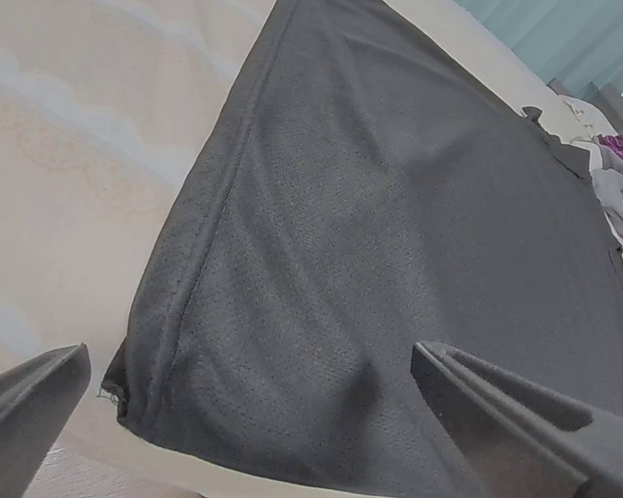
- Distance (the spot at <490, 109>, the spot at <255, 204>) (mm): 379
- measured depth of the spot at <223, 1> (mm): 189
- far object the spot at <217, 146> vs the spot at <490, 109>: spot at <490, 109>
